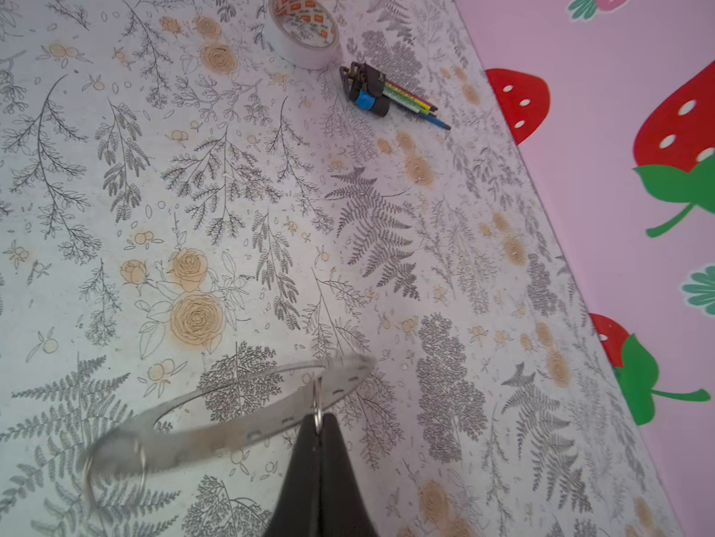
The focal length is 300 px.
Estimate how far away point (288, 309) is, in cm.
26.7
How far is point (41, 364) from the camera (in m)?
0.193
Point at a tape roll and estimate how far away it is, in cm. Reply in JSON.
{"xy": [302, 32], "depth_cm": 38.1}
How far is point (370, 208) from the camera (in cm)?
34.0
